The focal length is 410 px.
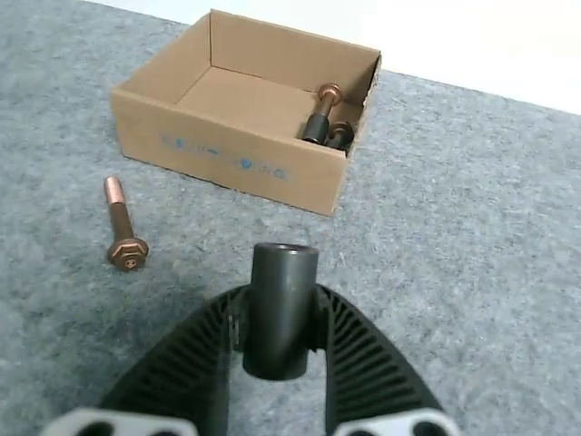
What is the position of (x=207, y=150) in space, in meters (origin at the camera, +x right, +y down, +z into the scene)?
(-0.060, -0.043, 0.260)

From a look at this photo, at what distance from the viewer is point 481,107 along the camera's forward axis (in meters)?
0.400

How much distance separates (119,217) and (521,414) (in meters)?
0.237

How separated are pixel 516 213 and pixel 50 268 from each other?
303 millimetres

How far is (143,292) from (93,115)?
0.566ft

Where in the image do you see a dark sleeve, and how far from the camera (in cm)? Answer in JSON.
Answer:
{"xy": [279, 310], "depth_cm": 11.5}

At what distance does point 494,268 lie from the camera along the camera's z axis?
0.259 meters

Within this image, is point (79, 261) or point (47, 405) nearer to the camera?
point (47, 405)

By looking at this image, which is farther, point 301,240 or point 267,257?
point 301,240

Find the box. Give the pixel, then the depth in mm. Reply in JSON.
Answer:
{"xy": [228, 150], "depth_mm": 254}

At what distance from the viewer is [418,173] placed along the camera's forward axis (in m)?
0.317

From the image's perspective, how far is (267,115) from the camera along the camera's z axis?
0.342 m

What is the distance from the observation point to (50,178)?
265mm

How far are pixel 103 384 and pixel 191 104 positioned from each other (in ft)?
0.755

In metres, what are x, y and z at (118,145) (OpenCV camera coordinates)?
(-0.132, -0.052, 0.295)

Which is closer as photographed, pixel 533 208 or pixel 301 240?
pixel 301 240

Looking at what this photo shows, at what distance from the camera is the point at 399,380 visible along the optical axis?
8.5cm

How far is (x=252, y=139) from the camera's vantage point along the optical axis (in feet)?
0.798

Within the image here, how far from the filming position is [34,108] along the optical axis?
0.313 m
